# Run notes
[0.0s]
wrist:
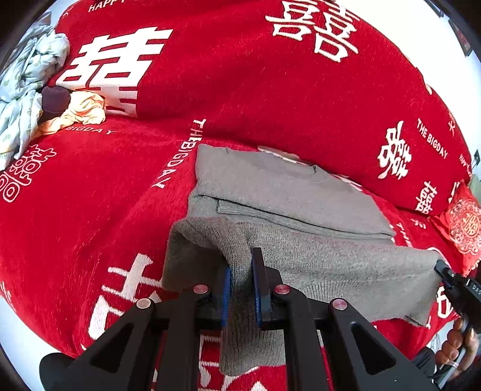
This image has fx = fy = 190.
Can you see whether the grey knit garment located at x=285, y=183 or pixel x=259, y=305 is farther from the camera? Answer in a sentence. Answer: The grey knit garment located at x=285, y=183 is deeper.
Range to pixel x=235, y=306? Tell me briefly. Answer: 9.9 centimetres.
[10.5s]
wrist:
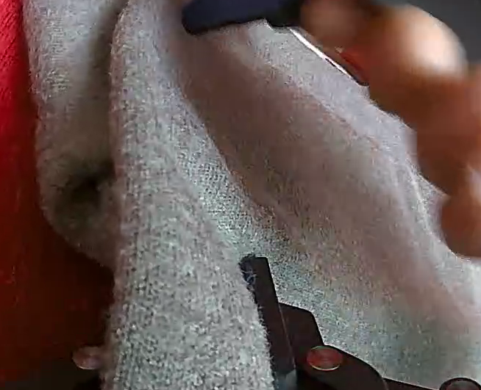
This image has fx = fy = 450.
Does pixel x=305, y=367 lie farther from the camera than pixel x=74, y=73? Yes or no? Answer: No.
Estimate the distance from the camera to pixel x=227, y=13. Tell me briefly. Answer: 17.4 centimetres.
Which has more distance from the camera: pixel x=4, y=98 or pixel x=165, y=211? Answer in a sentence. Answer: Pixel x=4, y=98 is farther.
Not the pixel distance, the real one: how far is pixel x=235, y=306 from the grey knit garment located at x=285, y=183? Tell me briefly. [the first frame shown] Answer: About 26.5 centimetres, straight-line.
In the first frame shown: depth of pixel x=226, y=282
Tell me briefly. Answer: 8.5 centimetres, roughly.
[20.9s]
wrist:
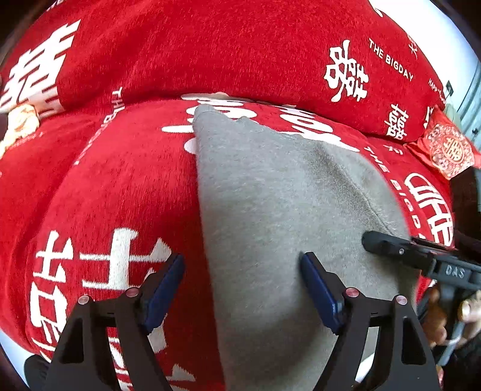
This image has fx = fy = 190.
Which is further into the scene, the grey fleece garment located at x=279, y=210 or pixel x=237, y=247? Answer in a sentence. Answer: It's the grey fleece garment located at x=279, y=210.
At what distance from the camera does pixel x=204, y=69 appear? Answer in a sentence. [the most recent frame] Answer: I'd estimate 30.4 centimetres.
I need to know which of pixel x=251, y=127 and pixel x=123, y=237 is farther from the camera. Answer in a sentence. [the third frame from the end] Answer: Pixel x=251, y=127, it's more distant.
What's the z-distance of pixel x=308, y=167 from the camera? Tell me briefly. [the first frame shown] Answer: Maybe 44.5 centimetres.
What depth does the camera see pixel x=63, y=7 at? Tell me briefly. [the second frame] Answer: Roughly 15.0 centimetres.
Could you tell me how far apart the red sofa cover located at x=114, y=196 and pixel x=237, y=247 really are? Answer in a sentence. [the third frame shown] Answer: It's about 16.0 centimetres.
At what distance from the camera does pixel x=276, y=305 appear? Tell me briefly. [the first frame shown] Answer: About 7.3 centimetres from the camera.
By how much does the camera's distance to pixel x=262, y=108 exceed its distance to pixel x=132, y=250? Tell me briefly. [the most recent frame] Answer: 23.4 centimetres behind.
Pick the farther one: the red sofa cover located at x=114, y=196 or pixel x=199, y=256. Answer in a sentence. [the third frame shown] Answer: The red sofa cover located at x=114, y=196 is further away.
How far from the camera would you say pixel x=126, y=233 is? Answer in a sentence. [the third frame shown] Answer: Pixel x=126, y=233 sits about 15.5 centimetres away.
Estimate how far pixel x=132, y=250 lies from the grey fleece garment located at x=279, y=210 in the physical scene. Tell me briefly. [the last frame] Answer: roughly 13.4 centimetres
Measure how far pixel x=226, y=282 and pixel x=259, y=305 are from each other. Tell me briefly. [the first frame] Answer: roughly 2.1 centimetres
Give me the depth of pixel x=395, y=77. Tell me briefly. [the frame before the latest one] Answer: About 9.3 centimetres.
